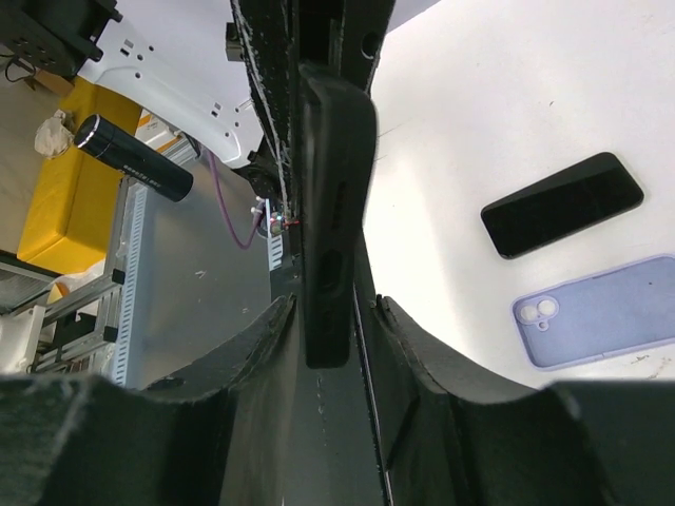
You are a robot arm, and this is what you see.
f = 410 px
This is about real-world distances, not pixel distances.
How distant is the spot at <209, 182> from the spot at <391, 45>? 16.1in
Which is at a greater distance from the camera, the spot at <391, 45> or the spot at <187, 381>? The spot at <391, 45>
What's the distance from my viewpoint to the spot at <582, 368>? 14.5in
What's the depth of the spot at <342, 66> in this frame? 6.6in
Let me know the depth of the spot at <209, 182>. 30.9in
